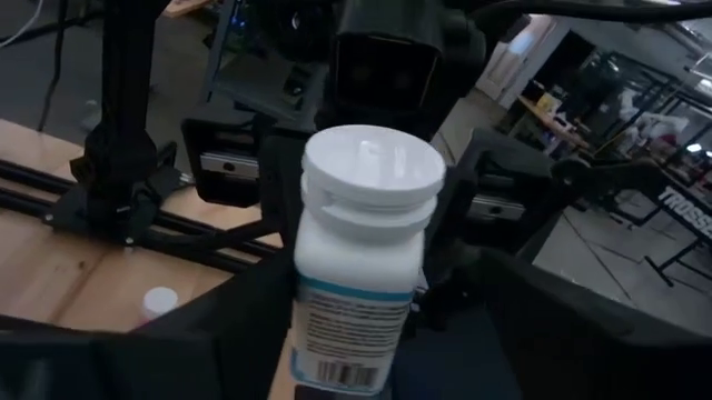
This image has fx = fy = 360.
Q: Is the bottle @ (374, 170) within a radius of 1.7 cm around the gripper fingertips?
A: no
